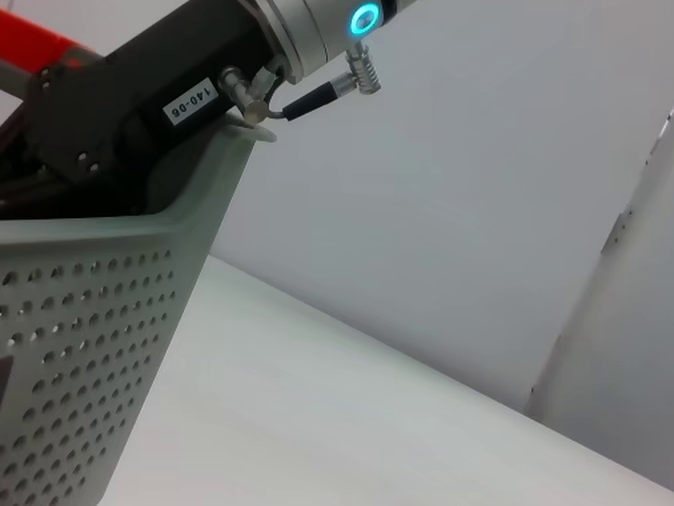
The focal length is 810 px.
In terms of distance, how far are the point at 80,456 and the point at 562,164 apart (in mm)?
635

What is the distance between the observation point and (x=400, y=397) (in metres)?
0.707

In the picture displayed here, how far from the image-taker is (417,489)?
1.790ft

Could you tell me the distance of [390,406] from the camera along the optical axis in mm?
675

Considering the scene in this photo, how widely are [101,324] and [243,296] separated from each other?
1.746ft

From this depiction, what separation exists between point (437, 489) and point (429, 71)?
0.450m

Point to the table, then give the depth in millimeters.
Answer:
[456,469], 606 millimeters

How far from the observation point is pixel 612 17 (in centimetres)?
80.4

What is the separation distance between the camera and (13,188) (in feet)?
0.993

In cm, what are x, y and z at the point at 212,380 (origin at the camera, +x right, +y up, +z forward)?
(-8.9, -9.1, 57.6)

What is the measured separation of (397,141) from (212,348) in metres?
0.334

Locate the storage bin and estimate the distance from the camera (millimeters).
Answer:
(31,377), 244 millimeters

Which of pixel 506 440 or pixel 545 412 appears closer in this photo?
pixel 506 440

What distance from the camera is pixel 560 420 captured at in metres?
0.855

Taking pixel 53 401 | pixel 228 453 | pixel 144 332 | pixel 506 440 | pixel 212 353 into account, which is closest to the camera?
pixel 53 401

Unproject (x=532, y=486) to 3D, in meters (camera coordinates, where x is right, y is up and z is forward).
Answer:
(0.150, -0.181, 0.636)

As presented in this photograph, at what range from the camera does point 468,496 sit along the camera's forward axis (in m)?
0.570

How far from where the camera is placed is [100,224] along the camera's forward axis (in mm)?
238

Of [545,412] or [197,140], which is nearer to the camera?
[197,140]
